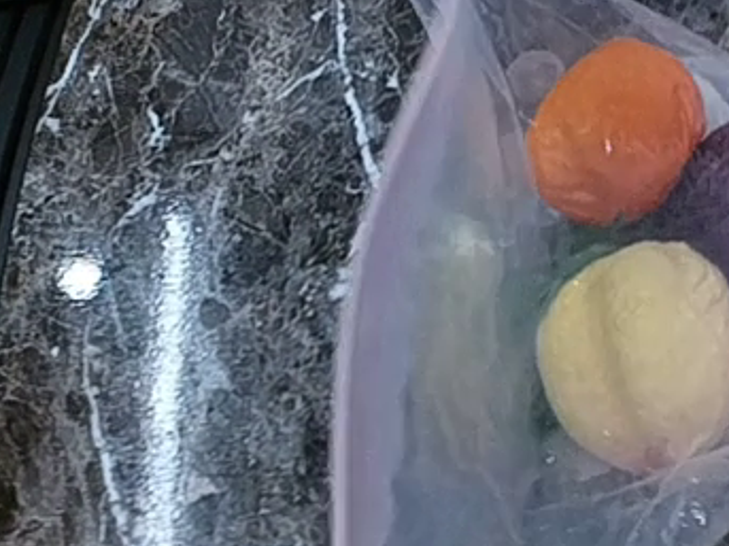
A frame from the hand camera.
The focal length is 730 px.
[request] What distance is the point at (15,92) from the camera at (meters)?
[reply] Depth: 0.427 m.
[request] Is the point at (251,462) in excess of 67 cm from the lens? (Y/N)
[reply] N
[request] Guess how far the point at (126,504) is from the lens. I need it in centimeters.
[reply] About 32.0 cm.
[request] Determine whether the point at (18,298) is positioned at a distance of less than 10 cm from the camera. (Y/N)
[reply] N
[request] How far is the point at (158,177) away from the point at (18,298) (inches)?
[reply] 4.0 in
